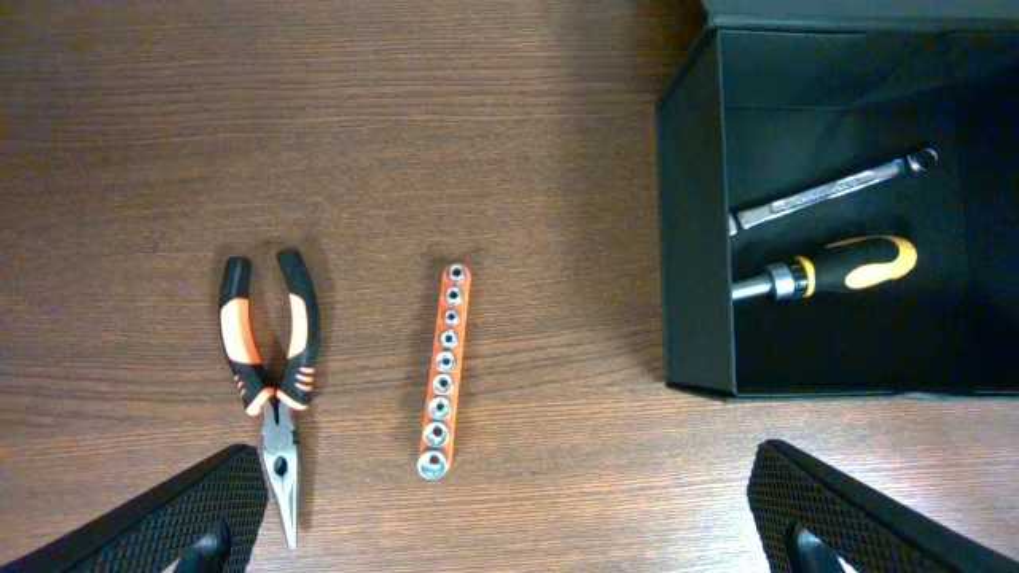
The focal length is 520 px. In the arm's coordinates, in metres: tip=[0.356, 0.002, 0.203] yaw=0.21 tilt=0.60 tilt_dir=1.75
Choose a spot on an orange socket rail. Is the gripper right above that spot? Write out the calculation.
Orange socket rail: at (454, 295)
Spot straight below the gripper: (501, 396)
Error right in the image ≈ -0.028 m
Error up in the image ≈ 0.058 m
Image right, in the arm's axes = (cos(yaw), sin(yaw)) = (cos(0.21), sin(0.21)) = (0.978, 0.208)
Image up, in the arm's axes = (-sin(yaw), cos(yaw)) = (-0.208, 0.978)
Move = error right × image right + error up × image up = -0.028 × (0.978, 0.208) + 0.058 × (-0.208, 0.978) = (-0.039, 0.051) m
Goal = tip + move = (0.356, 0.002) + (-0.039, 0.051) = (0.317, 0.053) m
Length of the move = √((-0.039)² + 0.051²) = 0.064 m
Lined up (within 0.02 m)? 0.064 ≥ 0.02, so no
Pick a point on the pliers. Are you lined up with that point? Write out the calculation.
Pliers: at (266, 397)
Spot straight below the gripper: (501, 396)
Error right in the image ≈ -0.130 m
Error up in the image ≈ -0.001 m
Image right, in the arm's axes = (cos(yaw), sin(yaw)) = (cos(0.21), sin(0.21)) = (0.978, 0.208)
Image up, in the arm's axes = (-sin(yaw), cos(yaw)) = (-0.208, 0.978)
Move = error right × image right + error up × image up = -0.130 × (0.978, 0.208) + (-0.001) × (-0.208, 0.978) = (-0.127, -0.028) m
Goal = tip + move = (0.356, 0.002) + (-0.127, -0.028) = (0.229, -0.026) m
Length of the move = √((-0.127)² + (-0.028)²) = 0.130 m
Lined up (within 0.02 m)? 0.130 ≥ 0.02, so no
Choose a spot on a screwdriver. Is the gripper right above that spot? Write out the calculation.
Screwdriver: at (862, 261)
Spot straight below the gripper: (501, 396)
Error right in the image ≈ 0.204 m
Error up in the image ≈ 0.077 m
Image right, in the arm's axes = (cos(yaw), sin(yaw)) = (cos(0.21), sin(0.21)) = (0.978, 0.208)
Image up, in the arm's axes = (-sin(yaw), cos(yaw)) = (-0.208, 0.978)
Move = error right × image right + error up × image up = 0.204 × (0.978, 0.208) + 0.077 × (-0.208, 0.978) = (0.183, 0.118) m
Goal = tip + move = (0.356, 0.002) + (0.183, 0.118) = (0.539, 0.120) m
Length of the move = √(0.183² + 0.118²) = 0.218 m
Lined up (within 0.02 m)? 0.218 ≥ 0.02, so no
